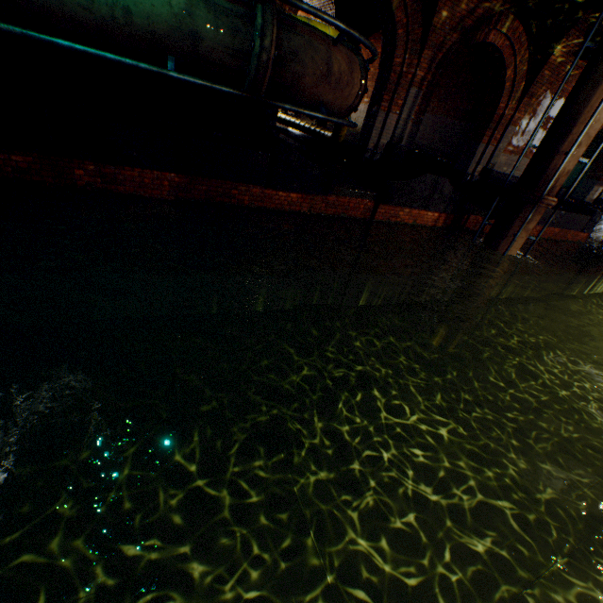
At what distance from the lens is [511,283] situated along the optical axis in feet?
46.0

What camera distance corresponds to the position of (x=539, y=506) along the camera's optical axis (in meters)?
6.83

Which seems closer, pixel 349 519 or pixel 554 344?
pixel 349 519

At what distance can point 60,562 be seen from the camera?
4436 mm

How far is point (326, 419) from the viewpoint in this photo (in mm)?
7578

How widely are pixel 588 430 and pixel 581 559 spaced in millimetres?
4910

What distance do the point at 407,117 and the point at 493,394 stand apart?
9.39m

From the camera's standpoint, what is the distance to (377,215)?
28.4ft

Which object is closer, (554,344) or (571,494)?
(571,494)

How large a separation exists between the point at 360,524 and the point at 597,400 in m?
11.2

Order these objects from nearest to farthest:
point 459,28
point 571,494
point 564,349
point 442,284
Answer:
point 571,494 → point 459,28 → point 442,284 → point 564,349

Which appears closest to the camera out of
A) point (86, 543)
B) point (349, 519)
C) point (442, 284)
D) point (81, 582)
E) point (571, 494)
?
point (81, 582)

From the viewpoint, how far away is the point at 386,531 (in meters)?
5.81

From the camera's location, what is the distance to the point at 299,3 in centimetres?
369

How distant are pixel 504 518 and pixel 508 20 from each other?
1346cm

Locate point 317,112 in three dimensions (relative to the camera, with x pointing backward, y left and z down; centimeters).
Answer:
(-457, -24, -285)

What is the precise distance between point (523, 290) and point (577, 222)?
3.54 m

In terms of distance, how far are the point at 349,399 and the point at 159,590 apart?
530cm

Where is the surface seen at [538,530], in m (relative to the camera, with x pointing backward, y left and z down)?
(-6.35, -4.98, 4.82)

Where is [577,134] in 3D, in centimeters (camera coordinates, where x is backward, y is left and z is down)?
(-728, -667, -402)

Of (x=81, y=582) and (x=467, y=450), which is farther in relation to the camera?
(x=467, y=450)

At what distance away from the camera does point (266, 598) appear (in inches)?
182

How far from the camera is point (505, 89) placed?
1057 cm
